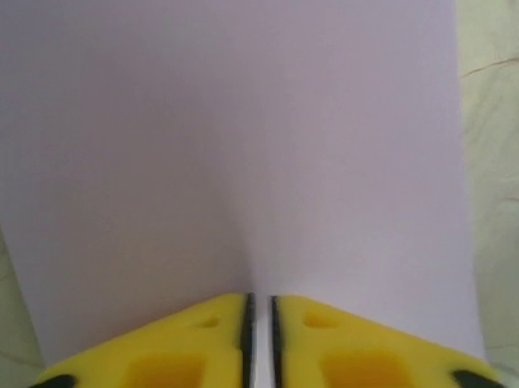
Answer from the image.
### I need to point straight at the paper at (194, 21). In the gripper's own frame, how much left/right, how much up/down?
Move the gripper 1.1 centimetres left and 5.3 centimetres up.

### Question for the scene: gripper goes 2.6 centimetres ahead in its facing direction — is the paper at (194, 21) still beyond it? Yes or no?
no

